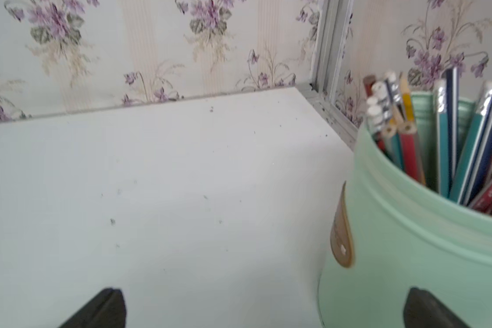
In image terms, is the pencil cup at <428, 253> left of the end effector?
no
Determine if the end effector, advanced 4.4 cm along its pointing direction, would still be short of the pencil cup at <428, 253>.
no
